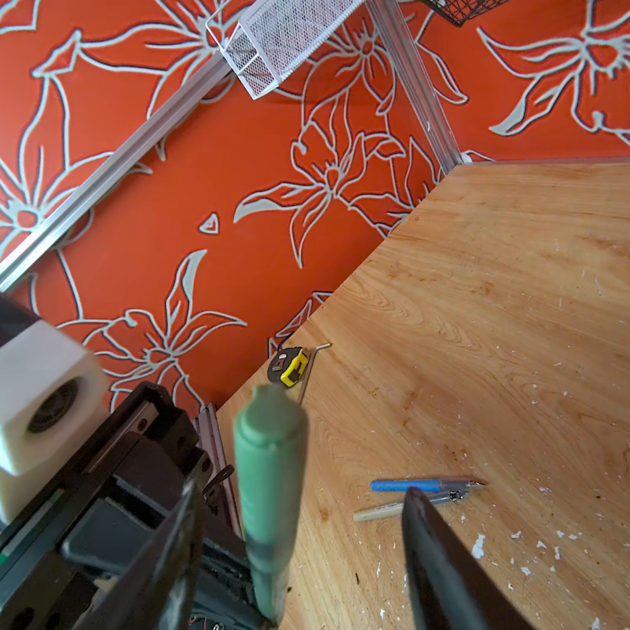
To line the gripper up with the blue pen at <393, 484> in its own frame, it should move 4 inches to the right and 10 inches down.
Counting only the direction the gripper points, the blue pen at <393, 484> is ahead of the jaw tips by 8 inches.
